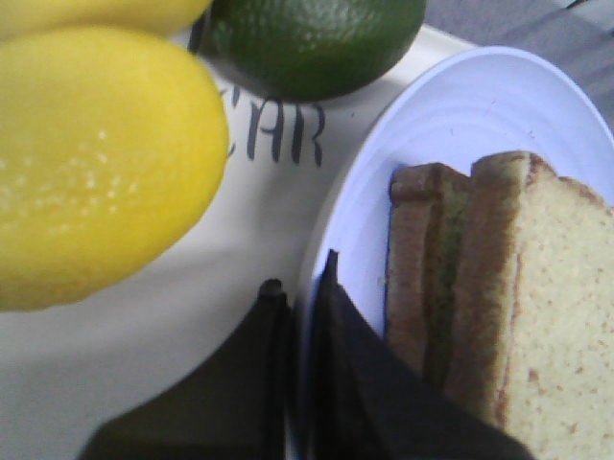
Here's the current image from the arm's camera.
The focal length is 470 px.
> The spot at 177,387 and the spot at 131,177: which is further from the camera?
The spot at 131,177.
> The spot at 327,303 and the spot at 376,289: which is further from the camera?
The spot at 376,289.
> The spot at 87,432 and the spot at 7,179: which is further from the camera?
The spot at 87,432.
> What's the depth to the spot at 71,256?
9.4 cm.
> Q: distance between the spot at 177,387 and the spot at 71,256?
3.9 cm.
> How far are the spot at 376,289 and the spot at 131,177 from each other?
9.7 cm.
